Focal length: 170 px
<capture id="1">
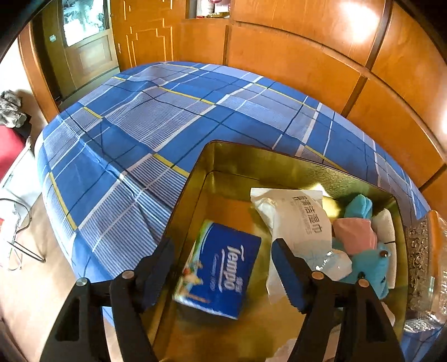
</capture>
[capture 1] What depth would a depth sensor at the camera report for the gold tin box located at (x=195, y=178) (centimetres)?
15.9 cm
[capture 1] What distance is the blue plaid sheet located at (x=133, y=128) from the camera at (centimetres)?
24.7 cm
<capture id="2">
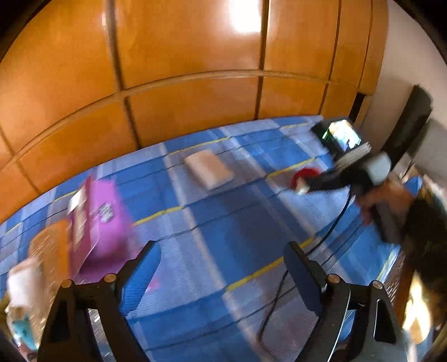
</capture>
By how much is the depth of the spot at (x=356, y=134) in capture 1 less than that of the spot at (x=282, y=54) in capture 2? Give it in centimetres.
9.3 cm
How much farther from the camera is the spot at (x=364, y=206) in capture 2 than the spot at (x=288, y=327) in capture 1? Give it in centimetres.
5.1 cm
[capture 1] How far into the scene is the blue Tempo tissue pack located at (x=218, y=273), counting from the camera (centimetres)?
12.0 cm
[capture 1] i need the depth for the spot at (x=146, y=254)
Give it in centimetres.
15.2 cm
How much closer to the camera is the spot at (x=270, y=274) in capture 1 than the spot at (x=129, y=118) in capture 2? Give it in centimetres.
23.8 cm
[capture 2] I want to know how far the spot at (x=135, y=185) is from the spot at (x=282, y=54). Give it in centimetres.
56.7 cm
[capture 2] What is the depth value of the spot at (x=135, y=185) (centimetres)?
31.9 cm
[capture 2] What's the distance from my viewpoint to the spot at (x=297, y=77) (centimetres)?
47.4 cm
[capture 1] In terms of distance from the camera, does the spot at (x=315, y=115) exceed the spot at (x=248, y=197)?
yep
